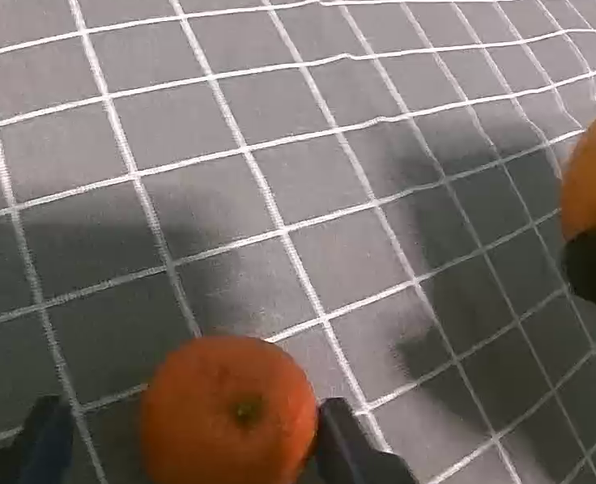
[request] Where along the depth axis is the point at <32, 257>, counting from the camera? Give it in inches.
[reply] Maybe 5.1 inches.
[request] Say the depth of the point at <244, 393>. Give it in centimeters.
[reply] Estimated at 10.2 centimeters.
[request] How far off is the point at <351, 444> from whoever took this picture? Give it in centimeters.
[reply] About 9.4 centimeters.
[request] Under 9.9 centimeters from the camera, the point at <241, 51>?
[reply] no
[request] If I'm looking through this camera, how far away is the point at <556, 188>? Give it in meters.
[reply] Looks like 0.229 meters.
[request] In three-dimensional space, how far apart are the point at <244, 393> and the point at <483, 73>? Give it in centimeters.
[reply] Just about 21.5 centimeters.
